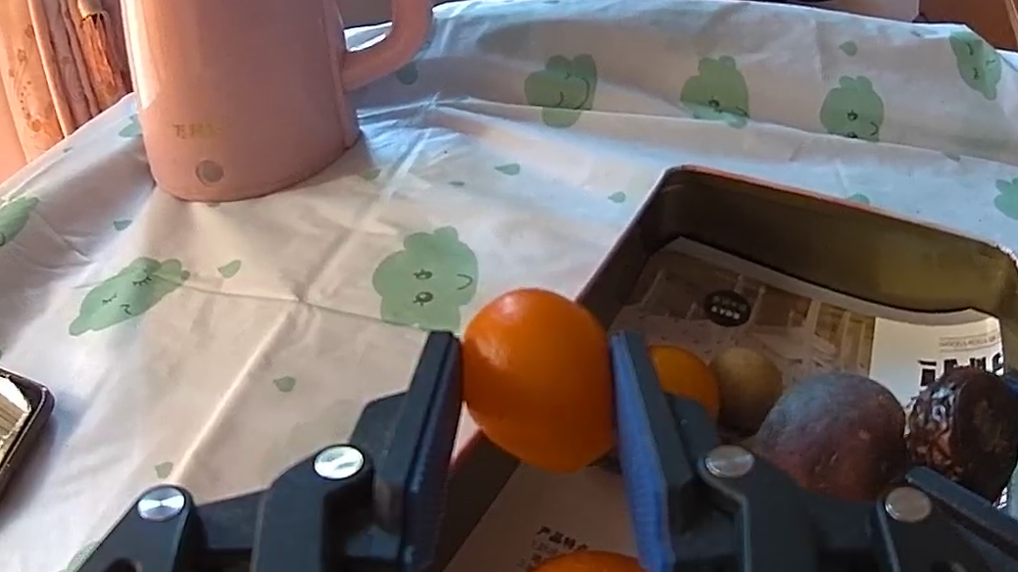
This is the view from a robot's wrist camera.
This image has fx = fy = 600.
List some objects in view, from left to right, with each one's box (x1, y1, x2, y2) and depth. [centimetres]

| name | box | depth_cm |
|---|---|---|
| small brown round fruit | [710, 347, 784, 434] | 16.5 |
| dark purple round fruit | [754, 373, 905, 501] | 12.3 |

